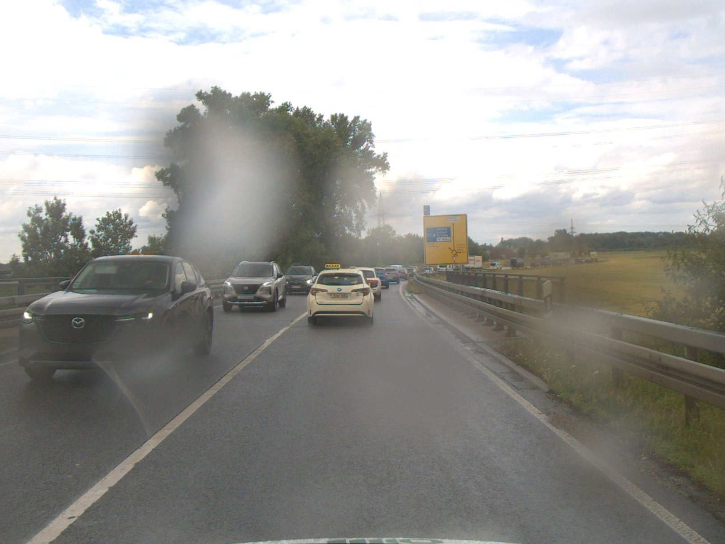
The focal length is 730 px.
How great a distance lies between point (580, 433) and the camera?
7015 mm

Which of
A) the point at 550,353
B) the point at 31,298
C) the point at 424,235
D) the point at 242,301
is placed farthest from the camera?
the point at 424,235

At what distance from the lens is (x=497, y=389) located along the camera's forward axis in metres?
9.39

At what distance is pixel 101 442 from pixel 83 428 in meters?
0.71

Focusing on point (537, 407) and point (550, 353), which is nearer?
point (537, 407)

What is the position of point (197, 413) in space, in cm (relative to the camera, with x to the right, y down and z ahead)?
(-177, 144, 782)

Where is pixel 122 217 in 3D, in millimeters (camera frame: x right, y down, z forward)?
(-24518, -5293, 74197)

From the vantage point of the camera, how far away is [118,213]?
76.1 meters

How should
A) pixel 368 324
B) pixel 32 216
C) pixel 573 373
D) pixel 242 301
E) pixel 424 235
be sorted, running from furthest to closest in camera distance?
pixel 424 235 > pixel 32 216 > pixel 242 301 > pixel 368 324 > pixel 573 373

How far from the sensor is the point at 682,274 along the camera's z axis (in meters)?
10.7

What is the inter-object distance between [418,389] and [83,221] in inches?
2370

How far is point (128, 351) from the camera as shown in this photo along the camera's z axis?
10.1 m

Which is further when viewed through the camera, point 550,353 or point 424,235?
point 424,235

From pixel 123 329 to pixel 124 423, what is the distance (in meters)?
3.03

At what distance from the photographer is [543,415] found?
7.66m

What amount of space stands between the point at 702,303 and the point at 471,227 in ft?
193

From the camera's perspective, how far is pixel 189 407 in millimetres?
8074

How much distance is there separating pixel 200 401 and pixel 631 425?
15.4ft

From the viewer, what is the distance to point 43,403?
8173 mm

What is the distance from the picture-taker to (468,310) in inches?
860

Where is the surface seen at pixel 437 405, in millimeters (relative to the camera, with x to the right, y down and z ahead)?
(834, 1430, 8249)

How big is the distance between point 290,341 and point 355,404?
6.93m
